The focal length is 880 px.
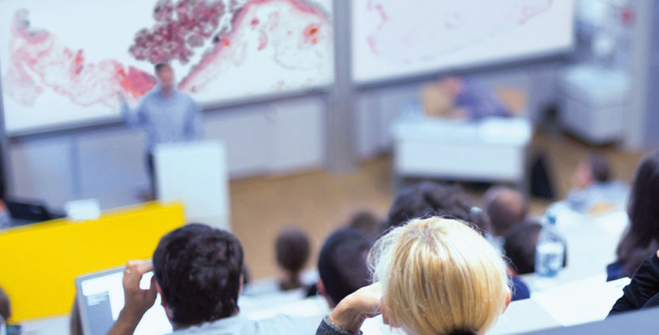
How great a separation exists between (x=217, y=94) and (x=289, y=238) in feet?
2.49

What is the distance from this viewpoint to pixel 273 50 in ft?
11.7

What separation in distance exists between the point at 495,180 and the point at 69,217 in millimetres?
3639

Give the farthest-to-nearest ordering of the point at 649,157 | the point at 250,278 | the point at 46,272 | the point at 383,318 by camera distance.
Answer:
the point at 250,278, the point at 46,272, the point at 649,157, the point at 383,318

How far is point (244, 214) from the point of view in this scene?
6347 millimetres

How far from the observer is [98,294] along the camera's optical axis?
2.32 meters

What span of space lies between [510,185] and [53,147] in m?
3.32

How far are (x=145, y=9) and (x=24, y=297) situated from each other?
119 centimetres

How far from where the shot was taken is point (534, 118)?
7725 mm

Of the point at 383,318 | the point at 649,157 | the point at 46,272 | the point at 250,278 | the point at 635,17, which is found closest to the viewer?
the point at 383,318

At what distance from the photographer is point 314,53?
12.0 feet

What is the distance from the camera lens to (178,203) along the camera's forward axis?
371cm

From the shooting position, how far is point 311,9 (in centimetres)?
360

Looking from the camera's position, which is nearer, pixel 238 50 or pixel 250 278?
pixel 238 50

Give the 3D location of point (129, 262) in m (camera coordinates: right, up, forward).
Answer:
(-0.49, -0.24, 2.18)

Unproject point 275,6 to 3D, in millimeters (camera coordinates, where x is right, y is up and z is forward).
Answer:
(-215, 642, 3515)

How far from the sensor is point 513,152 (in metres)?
6.40

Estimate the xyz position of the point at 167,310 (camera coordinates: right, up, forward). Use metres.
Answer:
(-0.38, -0.33, 2.07)

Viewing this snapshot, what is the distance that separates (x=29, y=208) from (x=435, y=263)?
2.74 metres

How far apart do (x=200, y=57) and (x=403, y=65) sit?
1.01m

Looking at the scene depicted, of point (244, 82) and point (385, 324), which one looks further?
point (244, 82)

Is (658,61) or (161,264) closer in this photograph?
(161,264)

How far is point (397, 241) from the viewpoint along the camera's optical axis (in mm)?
1572
